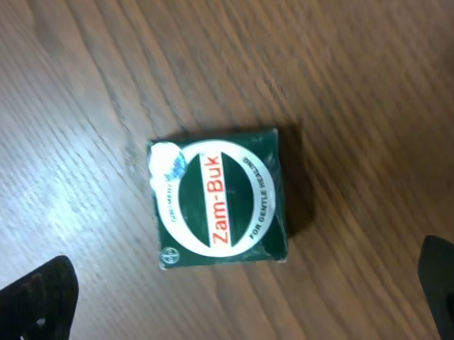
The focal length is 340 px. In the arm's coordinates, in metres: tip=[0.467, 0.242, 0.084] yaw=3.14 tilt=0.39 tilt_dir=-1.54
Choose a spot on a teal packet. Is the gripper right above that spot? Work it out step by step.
Teal packet: at (215, 175)
Going straight down, the gripper lands at: (238, 222)
Error right in the picture: about -0.010 m
Error up in the picture: about 0.022 m
Picture right, in the arm's axes = (cos(yaw), sin(yaw)) = (cos(3.14), sin(3.14)) = (-1.000, 0.002)
Picture up, in the arm's axes = (-sin(yaw), cos(yaw)) = (-0.002, -1.000)
Move = error right * picture right + error up * picture up = -0.010 * (-1.000, 0.002) + 0.022 * (-0.002, -1.000) = (0.010, -0.022) m
New position = tip + move = (0.467, 0.242) + (0.010, -0.022) = (0.477, 0.220) m
Length of the move = sqrt(0.010^2 + (-0.022)^2) = 0.024 m
Lined up (within 0.02 m)? 0.024 >= 0.02, so no
